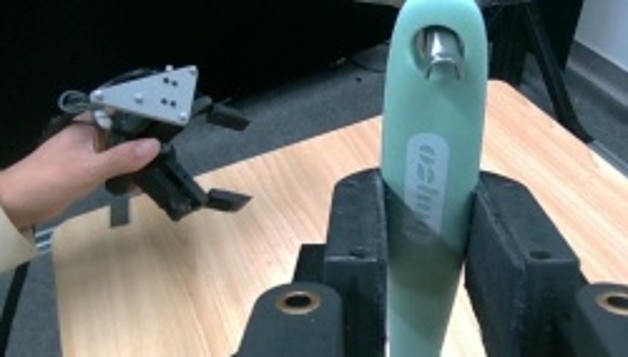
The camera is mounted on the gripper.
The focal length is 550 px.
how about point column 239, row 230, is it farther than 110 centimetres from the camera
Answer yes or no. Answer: No
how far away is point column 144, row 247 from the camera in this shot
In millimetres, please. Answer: 586 millimetres
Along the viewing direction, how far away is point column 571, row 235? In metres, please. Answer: 0.530 metres
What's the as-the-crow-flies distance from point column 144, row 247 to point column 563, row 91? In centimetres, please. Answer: 131.1 centimetres
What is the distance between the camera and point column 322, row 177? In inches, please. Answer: 25.1 inches
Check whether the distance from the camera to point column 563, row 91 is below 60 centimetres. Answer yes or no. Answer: No
